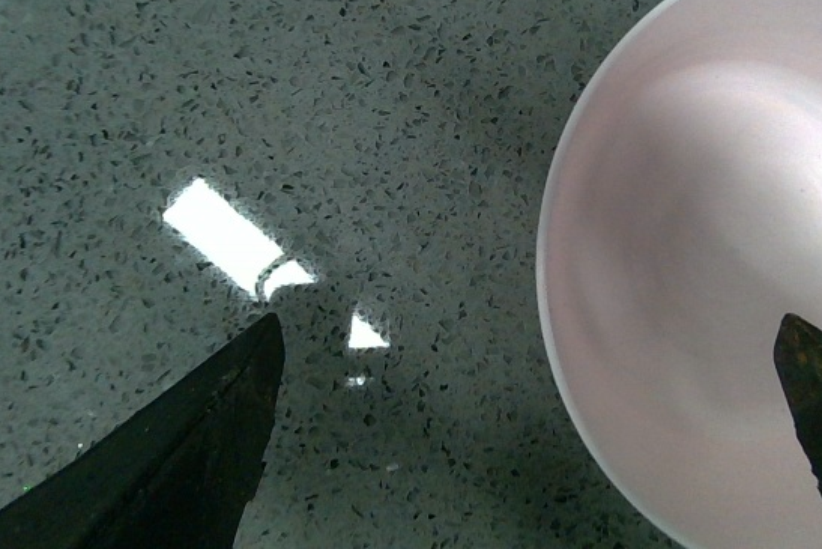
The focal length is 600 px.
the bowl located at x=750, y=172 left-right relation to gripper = right
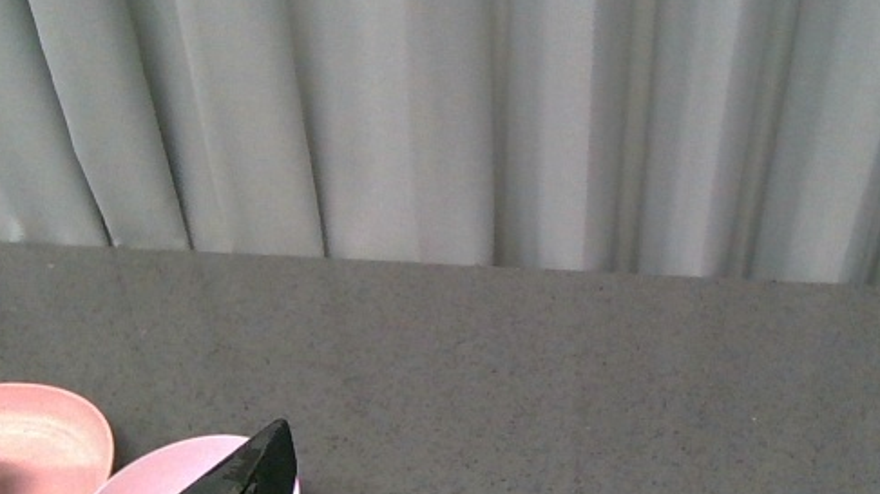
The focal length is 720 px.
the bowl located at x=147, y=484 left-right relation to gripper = left
